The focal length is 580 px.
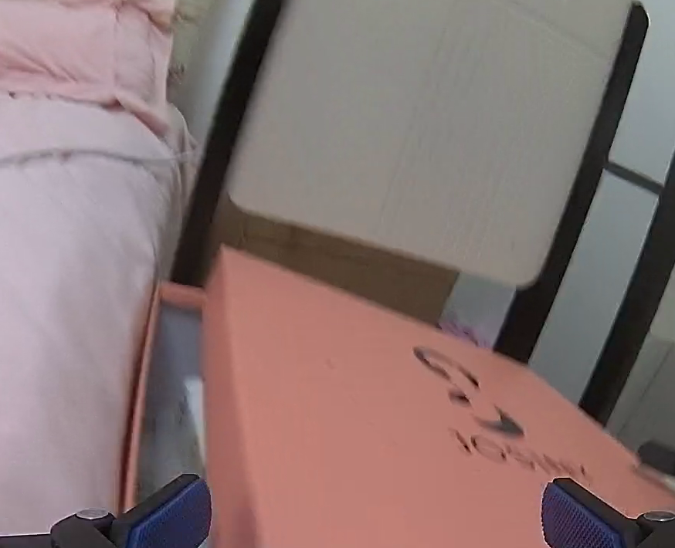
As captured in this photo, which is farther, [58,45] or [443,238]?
[58,45]

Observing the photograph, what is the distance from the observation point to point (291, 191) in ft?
1.435

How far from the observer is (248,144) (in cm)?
41.8

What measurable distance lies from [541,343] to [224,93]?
3.238ft

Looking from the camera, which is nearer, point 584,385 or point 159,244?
point 159,244

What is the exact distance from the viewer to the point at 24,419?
17.3 cm

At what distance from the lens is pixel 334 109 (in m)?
0.427

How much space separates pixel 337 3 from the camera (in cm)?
40.3

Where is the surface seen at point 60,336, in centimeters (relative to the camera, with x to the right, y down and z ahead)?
(-11.8, 2.3, 22.5)

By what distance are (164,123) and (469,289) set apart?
1.007 metres

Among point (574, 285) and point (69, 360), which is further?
point (574, 285)

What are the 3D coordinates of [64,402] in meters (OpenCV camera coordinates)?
(-0.104, 0.046, 0.199)

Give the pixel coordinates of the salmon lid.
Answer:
[381, 431]

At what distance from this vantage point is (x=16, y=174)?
343mm

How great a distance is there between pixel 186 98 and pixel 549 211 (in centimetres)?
89.1

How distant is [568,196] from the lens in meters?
0.499

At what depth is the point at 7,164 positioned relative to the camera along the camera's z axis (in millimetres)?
353

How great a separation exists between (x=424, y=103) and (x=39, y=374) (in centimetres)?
35.0

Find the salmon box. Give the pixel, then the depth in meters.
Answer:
(141, 384), 0.293 meters
